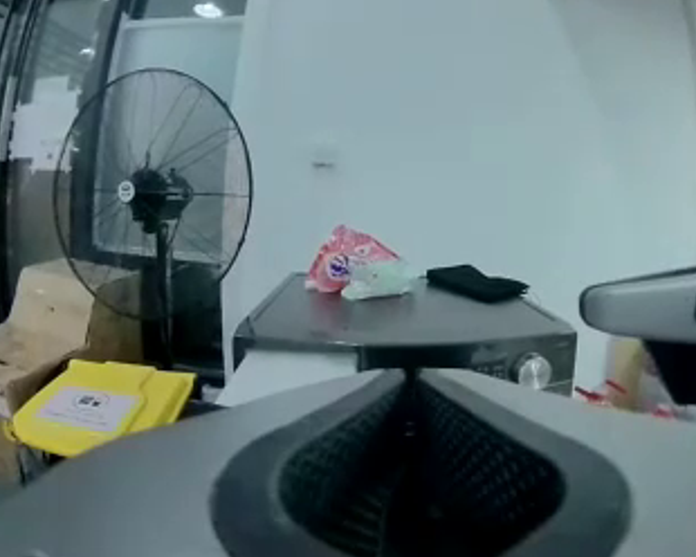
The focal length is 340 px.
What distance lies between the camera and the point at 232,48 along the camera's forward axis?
145.4cm

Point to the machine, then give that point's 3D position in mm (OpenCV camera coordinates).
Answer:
(409, 324), at (111, 86, 619)

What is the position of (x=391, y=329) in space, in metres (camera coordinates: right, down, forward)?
(0.076, 0.090, 0.603)

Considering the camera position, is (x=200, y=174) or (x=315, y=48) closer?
(x=315, y=48)

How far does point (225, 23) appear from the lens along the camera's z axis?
143.0 centimetres

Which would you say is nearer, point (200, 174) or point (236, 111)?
point (236, 111)

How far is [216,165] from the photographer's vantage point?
4.193 feet

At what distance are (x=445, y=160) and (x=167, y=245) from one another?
3.494 ft

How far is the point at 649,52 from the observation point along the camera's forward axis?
39.65 inches

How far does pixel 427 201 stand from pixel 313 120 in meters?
0.543

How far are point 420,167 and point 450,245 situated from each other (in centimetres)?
33.0

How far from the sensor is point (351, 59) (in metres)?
1.129

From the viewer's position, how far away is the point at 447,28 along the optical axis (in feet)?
3.512

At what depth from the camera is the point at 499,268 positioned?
1.283 meters

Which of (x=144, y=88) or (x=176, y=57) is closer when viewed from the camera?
(x=144, y=88)

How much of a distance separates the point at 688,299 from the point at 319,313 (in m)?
0.617

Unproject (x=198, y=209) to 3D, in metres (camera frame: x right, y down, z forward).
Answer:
(-0.597, -0.252, 1.294)

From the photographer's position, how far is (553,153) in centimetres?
116.3
